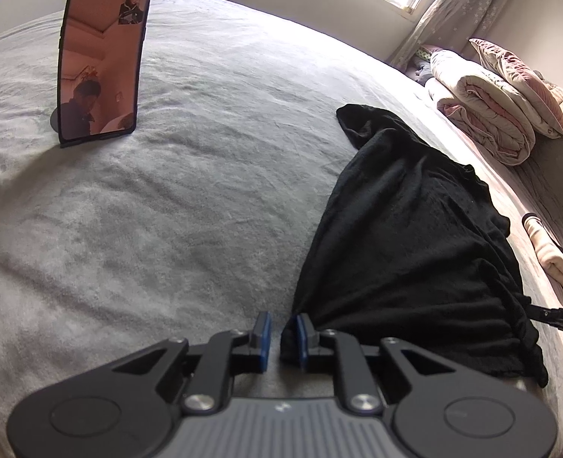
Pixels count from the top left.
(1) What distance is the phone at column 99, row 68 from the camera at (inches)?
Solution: Looks like 6.7 inches.
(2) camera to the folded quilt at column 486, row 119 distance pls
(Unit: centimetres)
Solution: I'd estimate 89.4 centimetres.
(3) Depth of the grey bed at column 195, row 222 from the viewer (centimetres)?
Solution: The grey bed at column 195, row 222 sits about 18.2 centimetres away.
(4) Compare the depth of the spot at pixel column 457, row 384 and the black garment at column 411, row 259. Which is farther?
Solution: That's the black garment at column 411, row 259.
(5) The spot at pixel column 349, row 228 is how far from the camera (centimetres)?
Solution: Somewhere near 22.1 centimetres.
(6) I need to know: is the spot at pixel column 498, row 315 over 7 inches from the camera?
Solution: yes
